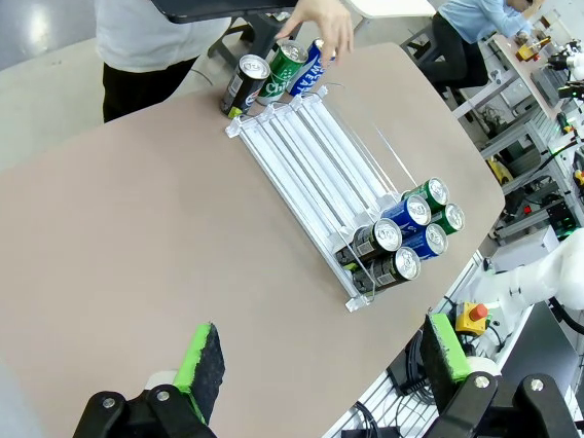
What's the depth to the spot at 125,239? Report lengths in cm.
About 48.8 centimetres
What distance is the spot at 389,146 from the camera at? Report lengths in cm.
About 80.6 centimetres
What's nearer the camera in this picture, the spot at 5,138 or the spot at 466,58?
The spot at 5,138
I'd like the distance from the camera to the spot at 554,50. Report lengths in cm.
About 196.8 centimetres
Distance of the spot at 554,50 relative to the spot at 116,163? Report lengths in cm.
About 279.0 centimetres
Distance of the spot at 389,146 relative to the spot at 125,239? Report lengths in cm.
About 58.3 centimetres
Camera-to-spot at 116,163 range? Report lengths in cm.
About 51.8 centimetres
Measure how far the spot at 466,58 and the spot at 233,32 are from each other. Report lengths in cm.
About 161.9 centimetres
